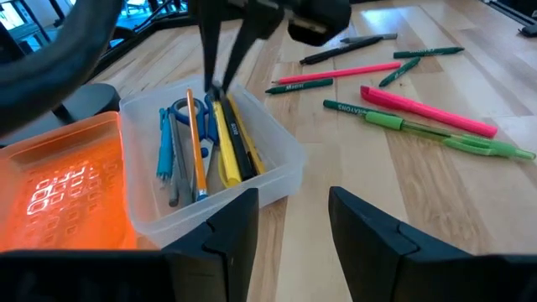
Q: Looking at this frame, how far are the fingertips from the orange pencil at [195, 143] (centimetres)? Number only.
A: 17.3
Q: How far do I need to slide sideways to line up with the yellow marker at [225, 151] (centimetres)?
A: 5.2 left
Q: Tell me the gap between the fingertips and the black pen at [242, 149]. In centimetres, please. Number only.
A: 14.9
Q: How far forward along the approach axis does the yellow marker at [225, 151] sit relative to the gripper's fingertips (centimetres)? Number only.
A: 13.8
